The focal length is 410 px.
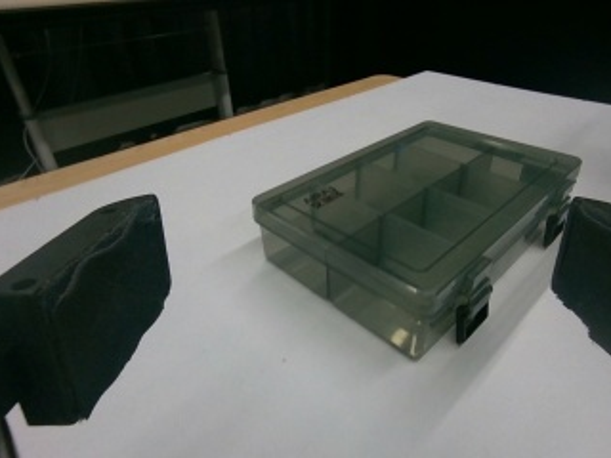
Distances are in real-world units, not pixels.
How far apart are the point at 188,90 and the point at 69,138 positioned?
518 millimetres

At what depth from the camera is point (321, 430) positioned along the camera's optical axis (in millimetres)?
180

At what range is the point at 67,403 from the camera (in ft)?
0.211

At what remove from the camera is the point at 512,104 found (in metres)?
0.557

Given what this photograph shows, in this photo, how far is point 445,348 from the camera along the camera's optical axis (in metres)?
0.212

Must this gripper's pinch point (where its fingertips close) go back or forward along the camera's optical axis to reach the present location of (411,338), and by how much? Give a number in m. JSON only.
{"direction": "forward", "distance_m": 0.089}

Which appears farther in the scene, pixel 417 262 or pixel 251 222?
pixel 251 222

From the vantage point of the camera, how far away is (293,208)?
0.833ft

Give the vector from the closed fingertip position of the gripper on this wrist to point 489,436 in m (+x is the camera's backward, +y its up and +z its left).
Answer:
(-0.060, -0.083, -0.062)

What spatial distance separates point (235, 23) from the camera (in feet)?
6.102

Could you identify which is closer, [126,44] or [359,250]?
[359,250]

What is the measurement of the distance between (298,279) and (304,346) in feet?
0.168

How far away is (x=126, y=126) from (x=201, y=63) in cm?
43.1

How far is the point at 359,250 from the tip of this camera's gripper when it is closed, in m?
0.102

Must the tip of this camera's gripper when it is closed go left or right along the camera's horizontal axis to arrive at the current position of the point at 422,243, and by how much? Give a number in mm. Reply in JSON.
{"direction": "right", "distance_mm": 45}

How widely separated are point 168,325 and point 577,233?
0.213 metres

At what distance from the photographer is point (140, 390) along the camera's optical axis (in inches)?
7.99

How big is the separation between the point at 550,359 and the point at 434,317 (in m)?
0.071

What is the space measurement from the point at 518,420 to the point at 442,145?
230mm

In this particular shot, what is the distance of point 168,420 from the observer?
0.619 ft

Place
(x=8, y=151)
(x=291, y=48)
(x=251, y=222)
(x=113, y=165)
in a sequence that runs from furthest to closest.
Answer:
(x=291, y=48) → (x=8, y=151) → (x=113, y=165) → (x=251, y=222)

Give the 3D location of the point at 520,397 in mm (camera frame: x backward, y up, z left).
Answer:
(-185, -79, -100)

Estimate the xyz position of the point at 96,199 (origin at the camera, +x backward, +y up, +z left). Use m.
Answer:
(-0.364, 0.025, 0.178)

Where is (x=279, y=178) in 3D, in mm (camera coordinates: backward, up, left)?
(-383, 47, 23)

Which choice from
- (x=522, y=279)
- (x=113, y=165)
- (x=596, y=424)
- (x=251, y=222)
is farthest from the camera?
(x=113, y=165)

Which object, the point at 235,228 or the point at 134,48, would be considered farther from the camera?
the point at 134,48

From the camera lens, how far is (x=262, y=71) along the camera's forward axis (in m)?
2.072
